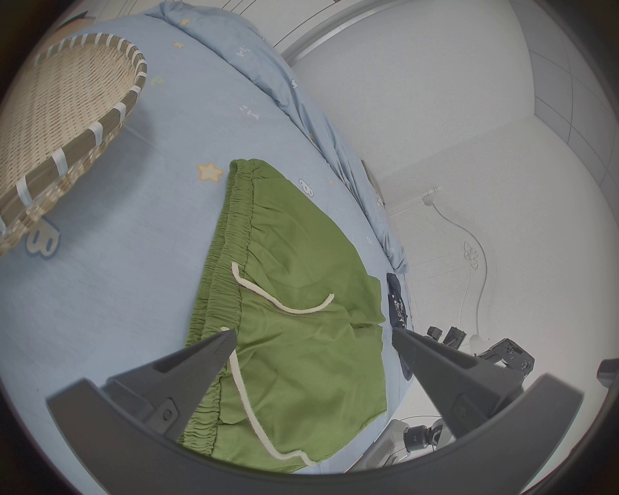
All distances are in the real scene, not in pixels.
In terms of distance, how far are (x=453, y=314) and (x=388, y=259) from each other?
0.672 metres

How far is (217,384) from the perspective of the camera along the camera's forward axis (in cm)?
10.6

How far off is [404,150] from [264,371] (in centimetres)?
208.3

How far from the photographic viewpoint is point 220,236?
0.170 metres

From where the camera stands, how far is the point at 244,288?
16.1 centimetres

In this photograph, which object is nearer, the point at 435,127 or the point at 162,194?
the point at 162,194

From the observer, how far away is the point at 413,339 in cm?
7.0

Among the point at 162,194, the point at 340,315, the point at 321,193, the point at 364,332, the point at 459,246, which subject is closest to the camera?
the point at 162,194

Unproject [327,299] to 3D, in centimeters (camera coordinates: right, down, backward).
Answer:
(2.9, 8.1, -25.2)

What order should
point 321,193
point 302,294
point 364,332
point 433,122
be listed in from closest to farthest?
point 302,294
point 364,332
point 321,193
point 433,122

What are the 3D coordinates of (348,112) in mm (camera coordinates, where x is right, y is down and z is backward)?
(347, -1195, -1199)

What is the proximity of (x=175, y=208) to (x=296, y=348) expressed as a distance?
0.725 ft

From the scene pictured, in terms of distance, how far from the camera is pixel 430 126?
120.3 cm

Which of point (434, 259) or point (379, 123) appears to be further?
point (379, 123)

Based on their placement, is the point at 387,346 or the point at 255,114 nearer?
the point at 255,114

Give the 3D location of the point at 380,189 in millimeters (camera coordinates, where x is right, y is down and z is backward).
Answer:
(832, -679, -1799)

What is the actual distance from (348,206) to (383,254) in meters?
0.371

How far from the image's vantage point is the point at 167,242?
5.04 inches

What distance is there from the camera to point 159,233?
0.406 ft

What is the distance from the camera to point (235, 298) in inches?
5.81

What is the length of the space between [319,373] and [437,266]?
4.241 feet

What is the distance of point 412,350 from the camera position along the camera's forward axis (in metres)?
0.067

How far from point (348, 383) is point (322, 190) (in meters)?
0.464
